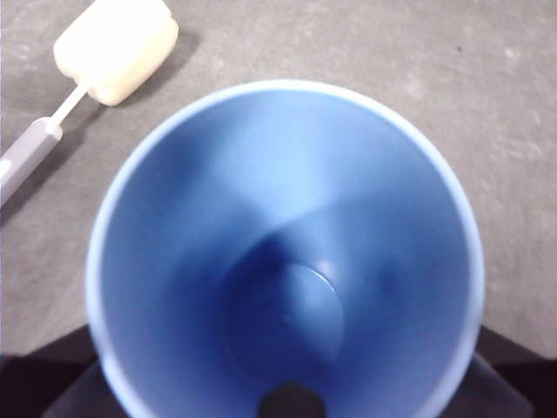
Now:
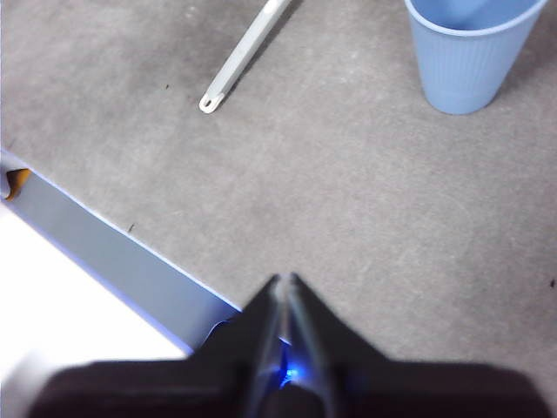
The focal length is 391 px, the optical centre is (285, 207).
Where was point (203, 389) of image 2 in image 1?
on the gripper
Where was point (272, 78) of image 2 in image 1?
out of view
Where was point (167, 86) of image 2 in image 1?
out of view
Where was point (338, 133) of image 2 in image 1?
out of view
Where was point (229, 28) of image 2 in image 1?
out of view
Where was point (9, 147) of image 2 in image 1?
out of view
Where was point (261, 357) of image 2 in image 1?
on the gripper
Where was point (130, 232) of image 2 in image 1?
out of view
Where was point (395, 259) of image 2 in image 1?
out of view
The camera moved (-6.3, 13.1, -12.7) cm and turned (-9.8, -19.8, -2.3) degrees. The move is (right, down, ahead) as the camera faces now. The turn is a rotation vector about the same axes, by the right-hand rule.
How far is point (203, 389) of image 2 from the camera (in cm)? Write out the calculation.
Match in image 1: it moves with the camera, so can't triangulate
Estimated depth ~ 4.4 cm
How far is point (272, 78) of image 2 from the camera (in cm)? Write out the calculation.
Match in image 1: out of view, so can't triangulate
Estimated depth ~ 38.7 cm
